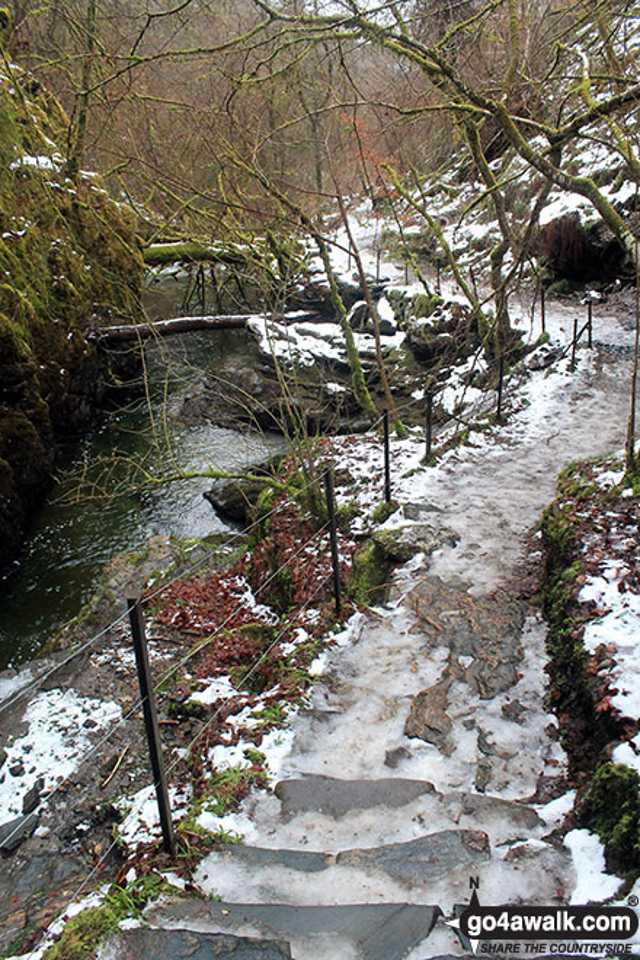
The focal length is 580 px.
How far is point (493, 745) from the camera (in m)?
3.46
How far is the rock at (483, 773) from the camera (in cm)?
328.9
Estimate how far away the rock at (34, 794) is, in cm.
443.8
